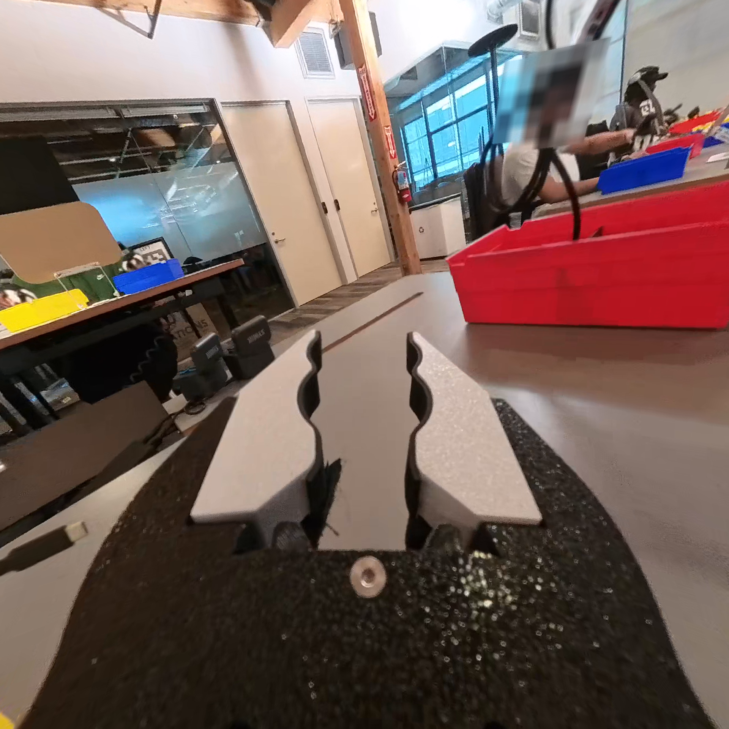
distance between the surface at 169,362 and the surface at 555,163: 186.2 cm
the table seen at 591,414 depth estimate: 24.7 cm
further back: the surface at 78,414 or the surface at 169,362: the surface at 169,362
